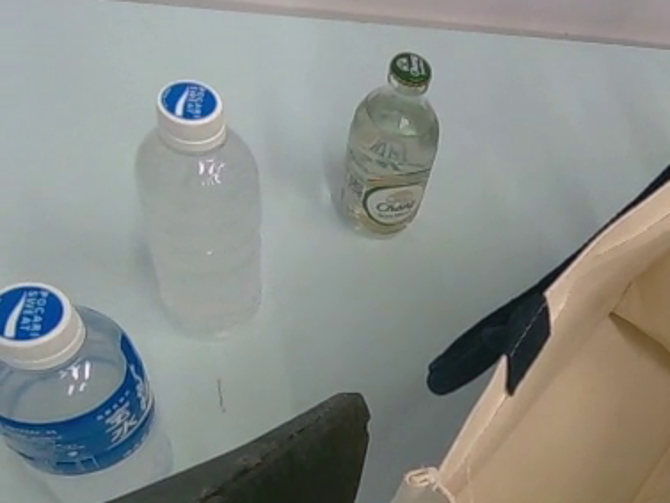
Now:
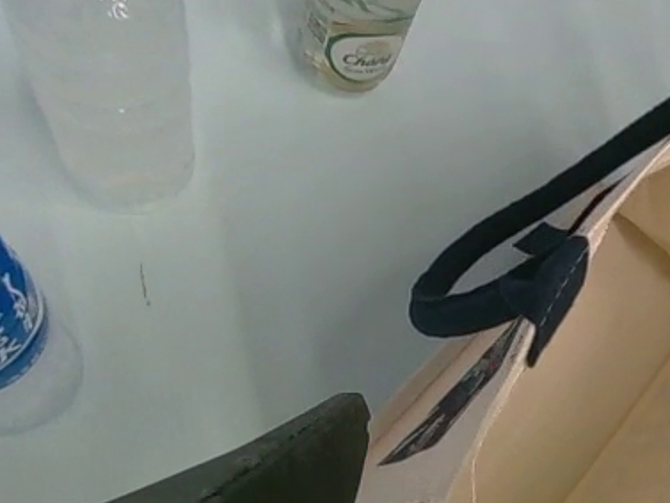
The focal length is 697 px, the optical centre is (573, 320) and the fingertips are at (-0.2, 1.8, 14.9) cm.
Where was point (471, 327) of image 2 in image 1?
[469, 376]
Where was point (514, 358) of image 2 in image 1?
[494, 384]
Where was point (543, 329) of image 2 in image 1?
[514, 360]
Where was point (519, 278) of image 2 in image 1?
[495, 325]
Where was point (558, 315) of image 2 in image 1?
[530, 354]
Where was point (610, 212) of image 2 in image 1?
[564, 277]
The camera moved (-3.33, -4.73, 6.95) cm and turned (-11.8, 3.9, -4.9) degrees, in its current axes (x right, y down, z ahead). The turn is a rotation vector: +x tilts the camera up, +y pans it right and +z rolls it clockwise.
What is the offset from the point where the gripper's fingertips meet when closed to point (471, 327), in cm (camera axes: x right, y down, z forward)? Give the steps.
In image 1: (469, 376)
Lens distortion: small
Corrected for the turn = (469, 376) rotated by (11.8, -3.9, 4.9) degrees = (421, 220)
Disparity in y = 220 - 327 = -107 px
Pixels from centre = 220 - 320 = -100 px
Depth = (focal length * move down - pixels from centre * move ahead) / disparity = (697 * (-4.73) - (-100) * 6.95) / (-107) = (-3296.81 - (-695)) / (-107) = -2601.81 / (-107) = 24.3 cm
Right of the camera = (x - centre x) * depth / focal length = (471 - 573) * 24.3 / 697 = -3.6 cm
Down from the camera = (y - centre y) * depth / focal length = (327 - 320) * 24.3 / 697 = 0.2 cm
Offset = (right, down, depth) - fingertips = (-3.6, 0.2, 24.3) - (-0.2, 1.8, 14.9) = (-3.4, -1.6, 9.4) cm
Would the fingertips close on that exact spot? no
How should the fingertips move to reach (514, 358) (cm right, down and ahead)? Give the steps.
In image 1: (494, 384)
Lens distortion: small
Corrected for the turn = (494, 384) rotated by (11.8, -3.9, 4.9) degrees = (446, 231)
Disparity in y = 231 - 358 = -127 px
Pixels from centre = 231 - 320 = -89 px
Depth = (focal length * move down - pixels from centre * move ahead) / disparity = (697 * (-4.73) - (-89) * 6.95) / (-127) = (-3296.81 - (-618.55)) / (-127) = -2678.26 / (-127) = 21.1 cm
Right of the camera = (x - centre x) * depth / focal length = (514 - 573) * 21.1 / 697 = -1.8 cm
Down from the camera = (y - centre y) * depth / focal length = (358 - 320) * 21.1 / 697 = 1.2 cm
Offset = (right, down, depth) - fingertips = (-1.8, 1.2, 21.1) - (-0.2, 1.8, 14.9) = (-1.6, -0.6, 6.2) cm
Would the fingertips close on that exact spot? no
